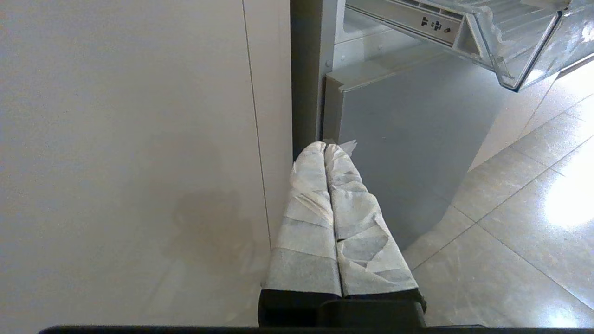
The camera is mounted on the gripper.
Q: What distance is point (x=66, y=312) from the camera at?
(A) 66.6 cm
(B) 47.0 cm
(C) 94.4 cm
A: (B)
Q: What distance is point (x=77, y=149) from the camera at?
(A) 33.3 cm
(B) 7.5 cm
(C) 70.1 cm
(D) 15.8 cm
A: (A)
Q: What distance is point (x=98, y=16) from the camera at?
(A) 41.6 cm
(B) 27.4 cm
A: (B)
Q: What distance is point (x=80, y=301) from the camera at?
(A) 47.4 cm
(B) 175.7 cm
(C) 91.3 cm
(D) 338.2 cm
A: (A)
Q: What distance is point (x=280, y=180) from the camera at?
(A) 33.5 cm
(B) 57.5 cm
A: (B)
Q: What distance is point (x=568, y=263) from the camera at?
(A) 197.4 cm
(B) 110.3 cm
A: (B)
